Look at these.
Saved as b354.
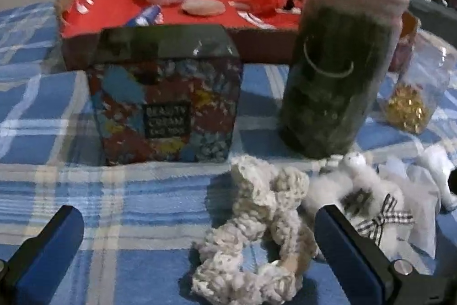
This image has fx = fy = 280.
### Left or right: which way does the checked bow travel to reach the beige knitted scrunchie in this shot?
left

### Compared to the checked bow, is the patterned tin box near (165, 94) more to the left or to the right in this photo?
left

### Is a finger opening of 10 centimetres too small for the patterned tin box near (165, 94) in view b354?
no

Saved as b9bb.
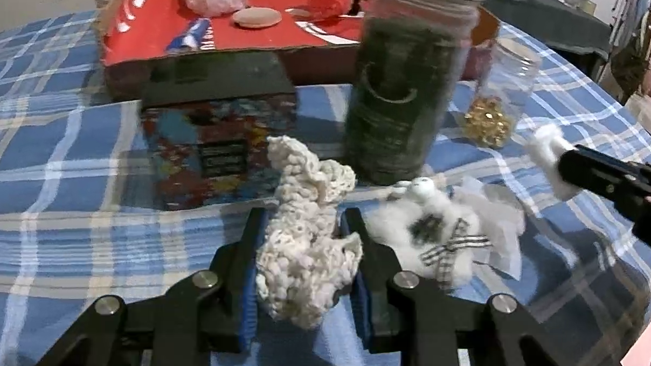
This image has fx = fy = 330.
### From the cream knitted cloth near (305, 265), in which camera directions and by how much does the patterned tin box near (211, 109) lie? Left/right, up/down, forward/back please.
3.8 centimetres left, 4.7 centimetres up, 4.1 centimetres forward

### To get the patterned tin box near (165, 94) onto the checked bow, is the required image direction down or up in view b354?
down

